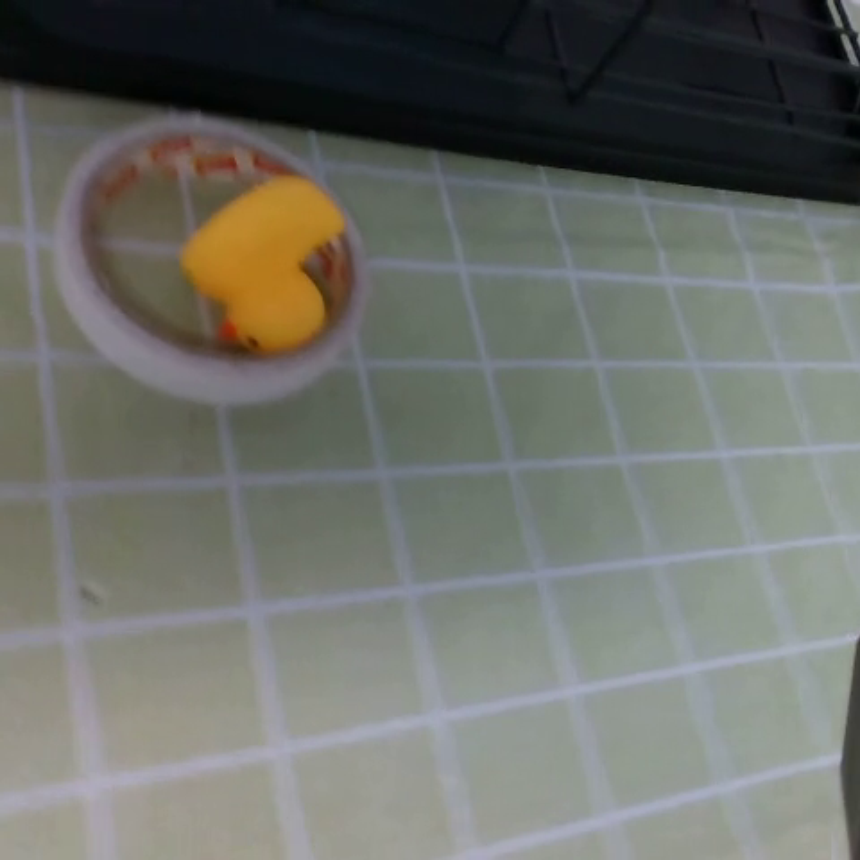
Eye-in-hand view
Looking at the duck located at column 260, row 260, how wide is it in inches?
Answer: Roughly 1.8 inches.
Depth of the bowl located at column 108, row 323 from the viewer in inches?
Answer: Roughly 12.5 inches.
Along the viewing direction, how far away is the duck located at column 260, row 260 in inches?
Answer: Roughly 12.9 inches.
